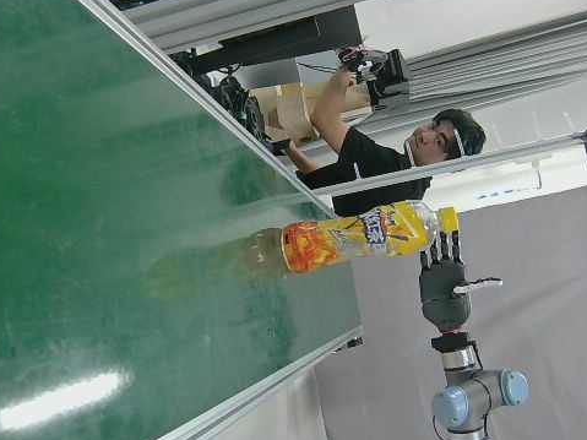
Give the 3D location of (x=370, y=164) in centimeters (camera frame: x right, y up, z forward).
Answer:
(24.6, 17.6, 180.8)

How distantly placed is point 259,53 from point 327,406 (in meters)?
1.023

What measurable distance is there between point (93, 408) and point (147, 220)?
128 millimetres

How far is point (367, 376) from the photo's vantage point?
1.630m

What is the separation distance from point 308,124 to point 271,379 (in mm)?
1498

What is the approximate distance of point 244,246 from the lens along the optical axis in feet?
1.803

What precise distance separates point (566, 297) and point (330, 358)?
683mm

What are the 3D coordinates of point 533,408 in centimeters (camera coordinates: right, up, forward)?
(66.1, -51.9, 153.2)

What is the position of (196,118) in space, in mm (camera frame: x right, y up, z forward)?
(-81, 86, 480)

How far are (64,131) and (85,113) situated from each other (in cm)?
2.7

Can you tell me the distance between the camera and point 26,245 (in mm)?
236

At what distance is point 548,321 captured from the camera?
154.6cm

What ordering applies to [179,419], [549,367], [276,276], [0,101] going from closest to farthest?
1. [0,101]
2. [179,419]
3. [276,276]
4. [549,367]

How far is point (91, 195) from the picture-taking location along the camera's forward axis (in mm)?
294

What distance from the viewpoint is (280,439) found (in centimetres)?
119.1

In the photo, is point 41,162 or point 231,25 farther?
point 231,25

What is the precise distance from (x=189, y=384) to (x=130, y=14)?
15.79 inches

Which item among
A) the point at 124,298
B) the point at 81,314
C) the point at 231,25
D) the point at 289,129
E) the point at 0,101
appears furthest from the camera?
the point at 289,129

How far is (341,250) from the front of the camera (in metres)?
0.751

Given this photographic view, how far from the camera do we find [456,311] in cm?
128.2

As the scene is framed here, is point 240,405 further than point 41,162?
Yes

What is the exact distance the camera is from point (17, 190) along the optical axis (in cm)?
23.8

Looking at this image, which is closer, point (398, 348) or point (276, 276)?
point (276, 276)
